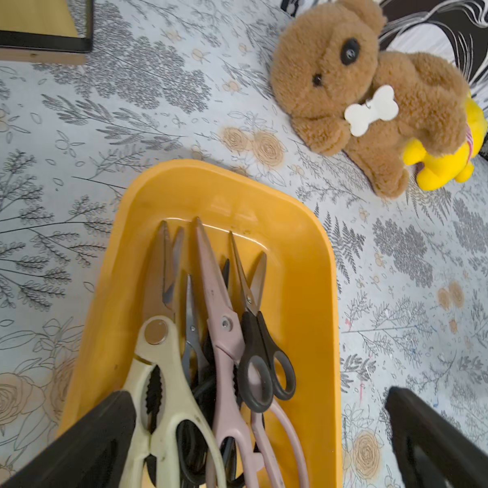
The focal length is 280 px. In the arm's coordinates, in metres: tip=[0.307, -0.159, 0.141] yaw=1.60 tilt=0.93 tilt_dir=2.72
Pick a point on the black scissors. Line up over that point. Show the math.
Black scissors: pixel (262, 351)
Where the gripper would land: (178, 377)
Gap right in the picture ≈ 0.062 m
Gap up in the picture ≈ 0.014 m
Picture right, in the arm's axes = (cos(yaw), sin(yaw)) = (cos(1.60), sin(1.60)) = (-0.029, 1.000)
Picture up, in the arm's axes = (-sin(yaw), cos(yaw)) = (-1.000, -0.029)
Move = gap right · picture right + gap up · picture up = 0.062 · (-0.029, 1.000) + 0.014 · (-1.000, -0.029) = (-0.016, 0.062) m
New position = tip + move = (0.307, -0.159) + (-0.016, 0.062) = (0.291, -0.097) m
Length of the move = √((-0.016)² + 0.062²) = 0.064 m
Lined up before the move (within 0.02 m)? 0.064 ≥ 0.02, so no
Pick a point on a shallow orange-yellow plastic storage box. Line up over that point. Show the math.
Shallow orange-yellow plastic storage box: pixel (183, 190)
Where the gripper would land: (178, 377)
Gap right in the picture ≈ -0.008 m
Gap up in the picture ≈ 0.120 m
Picture right, in the arm's axes = (cos(yaw), sin(yaw)) = (cos(1.60), sin(1.60)) = (-0.029, 1.000)
Picture up, in the arm's axes = (-sin(yaw), cos(yaw)) = (-1.000, -0.029)
Move = gap right · picture right + gap up · picture up = -0.008 · (-0.029, 1.000) + 0.120 · (-1.000, -0.029) = (-0.120, -0.011) m
New position = tip + move = (0.307, -0.159) + (-0.120, -0.011) = (0.187, -0.170) m
Length of the move = √((-0.120)² + (-0.011)²) = 0.121 m
Lined up before the move (within 0.02 m)? 0.121 ≥ 0.02, so no
